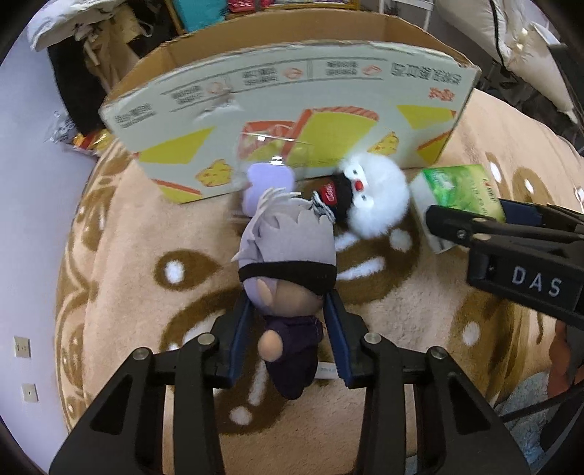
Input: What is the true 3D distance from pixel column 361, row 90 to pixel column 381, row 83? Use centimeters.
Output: That's roughly 1.4 centimeters.
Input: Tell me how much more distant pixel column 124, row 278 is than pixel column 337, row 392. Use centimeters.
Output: Close to 4.2 centimeters.
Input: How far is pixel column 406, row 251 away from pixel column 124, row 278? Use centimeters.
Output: I'd say 24.9 centimeters.
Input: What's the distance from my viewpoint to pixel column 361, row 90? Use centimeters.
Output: 11.0 centimeters from the camera.
